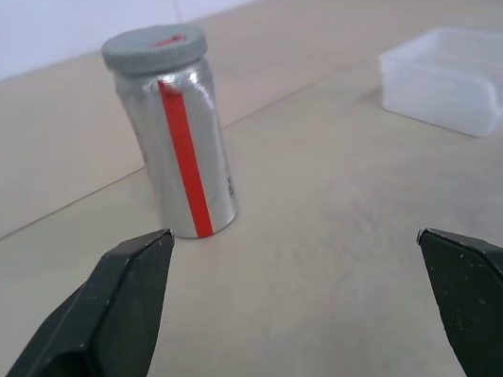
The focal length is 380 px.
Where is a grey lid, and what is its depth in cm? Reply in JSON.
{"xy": [157, 48], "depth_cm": 16.3}
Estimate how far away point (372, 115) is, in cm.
32.4
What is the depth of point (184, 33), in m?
0.175
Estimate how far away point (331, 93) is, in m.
0.365
